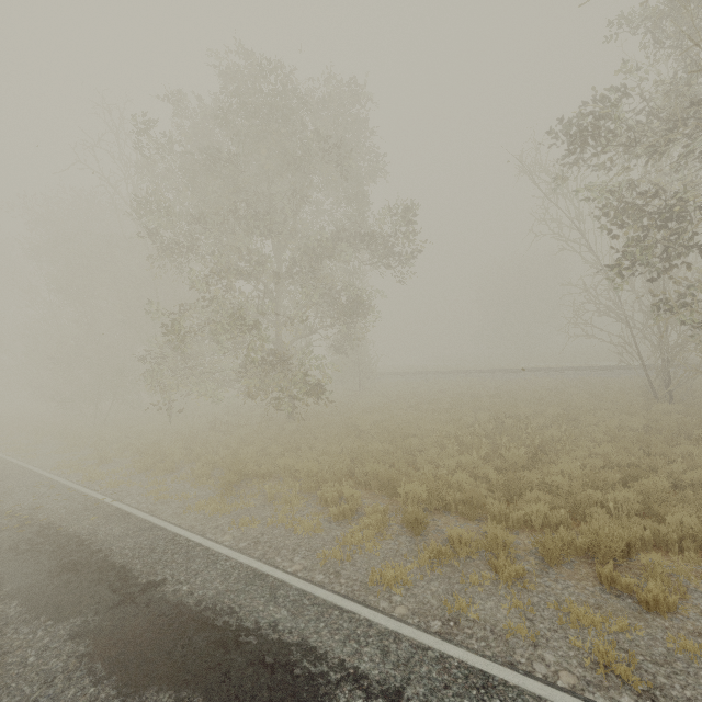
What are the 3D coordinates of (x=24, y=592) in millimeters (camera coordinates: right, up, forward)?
(-5182, -3841, 5574)

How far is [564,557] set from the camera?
19.2 feet

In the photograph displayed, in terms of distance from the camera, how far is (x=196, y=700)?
362cm

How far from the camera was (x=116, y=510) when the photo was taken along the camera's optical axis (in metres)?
8.66

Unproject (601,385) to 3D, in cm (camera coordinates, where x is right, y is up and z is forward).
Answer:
(1507, -208, 2111)

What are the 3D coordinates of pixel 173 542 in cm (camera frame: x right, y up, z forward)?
(-350, -378, 694)

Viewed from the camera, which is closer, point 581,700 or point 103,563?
point 581,700

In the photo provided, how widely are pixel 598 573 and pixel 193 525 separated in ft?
25.3

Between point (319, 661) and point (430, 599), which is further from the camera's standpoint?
point (430, 599)

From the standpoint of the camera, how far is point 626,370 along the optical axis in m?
24.4

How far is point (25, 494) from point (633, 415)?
2076 centimetres

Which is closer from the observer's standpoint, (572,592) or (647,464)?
(572,592)

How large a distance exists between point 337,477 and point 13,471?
12307mm

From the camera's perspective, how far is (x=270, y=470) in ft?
34.6

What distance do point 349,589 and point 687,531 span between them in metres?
5.81

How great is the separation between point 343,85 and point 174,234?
10.8m

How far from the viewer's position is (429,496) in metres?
7.95

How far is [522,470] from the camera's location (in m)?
9.30

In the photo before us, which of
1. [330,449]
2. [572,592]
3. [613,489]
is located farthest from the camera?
[330,449]

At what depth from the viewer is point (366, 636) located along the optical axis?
434cm

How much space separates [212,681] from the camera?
3830 mm

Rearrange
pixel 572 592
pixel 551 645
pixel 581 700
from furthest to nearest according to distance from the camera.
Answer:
pixel 572 592 → pixel 551 645 → pixel 581 700

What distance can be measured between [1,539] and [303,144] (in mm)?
13789
